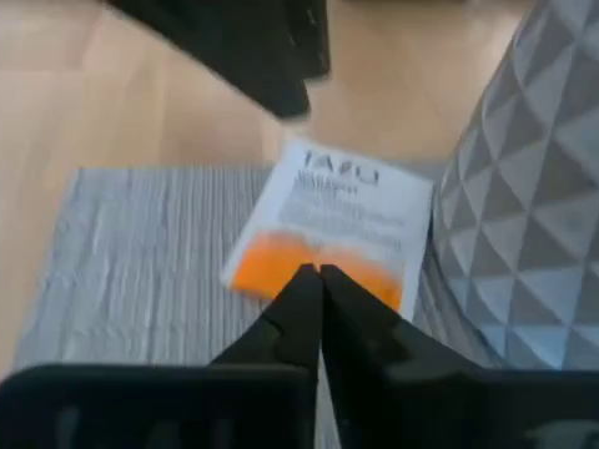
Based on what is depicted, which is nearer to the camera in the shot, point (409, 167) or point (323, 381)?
point (323, 381)

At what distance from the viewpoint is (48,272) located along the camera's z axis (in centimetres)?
13.7

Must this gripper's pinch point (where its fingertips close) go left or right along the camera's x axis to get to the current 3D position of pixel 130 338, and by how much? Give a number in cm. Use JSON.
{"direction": "left", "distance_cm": 5.9}

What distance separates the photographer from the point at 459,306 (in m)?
0.14

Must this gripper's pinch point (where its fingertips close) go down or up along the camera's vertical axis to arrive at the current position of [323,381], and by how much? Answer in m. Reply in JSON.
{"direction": "down", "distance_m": 0.028}

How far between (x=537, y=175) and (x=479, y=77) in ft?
0.53

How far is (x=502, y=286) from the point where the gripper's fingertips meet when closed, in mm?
53

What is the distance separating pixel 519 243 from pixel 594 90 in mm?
40

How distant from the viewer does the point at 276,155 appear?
18.3cm

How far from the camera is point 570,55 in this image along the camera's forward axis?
0.09 m

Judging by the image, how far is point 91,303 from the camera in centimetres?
13.1

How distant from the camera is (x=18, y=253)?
5.52 inches

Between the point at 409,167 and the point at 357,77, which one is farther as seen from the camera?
the point at 357,77

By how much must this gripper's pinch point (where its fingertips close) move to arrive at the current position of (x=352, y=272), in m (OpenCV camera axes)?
(0.012, -0.002, 0.030)

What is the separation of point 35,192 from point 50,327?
0.207 ft

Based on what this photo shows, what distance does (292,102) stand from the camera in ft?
0.42

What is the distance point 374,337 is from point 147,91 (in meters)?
0.19

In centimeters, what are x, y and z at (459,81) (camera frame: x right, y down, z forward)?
(9.1, -8.2, 23.4)

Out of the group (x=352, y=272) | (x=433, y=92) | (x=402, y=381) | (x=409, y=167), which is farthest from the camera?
(x=433, y=92)

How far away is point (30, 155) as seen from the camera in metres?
0.17

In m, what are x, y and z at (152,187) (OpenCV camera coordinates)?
(-0.061, -0.015, 0.165)

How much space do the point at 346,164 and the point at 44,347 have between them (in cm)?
12.8

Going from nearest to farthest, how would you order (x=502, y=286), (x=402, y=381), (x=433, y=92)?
(x=402, y=381) → (x=502, y=286) → (x=433, y=92)

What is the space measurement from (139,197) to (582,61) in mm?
147

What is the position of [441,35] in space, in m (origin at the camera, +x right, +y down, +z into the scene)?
(0.093, -0.124, 0.268)

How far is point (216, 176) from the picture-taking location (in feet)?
0.56

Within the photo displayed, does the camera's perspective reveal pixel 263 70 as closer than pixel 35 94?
Yes
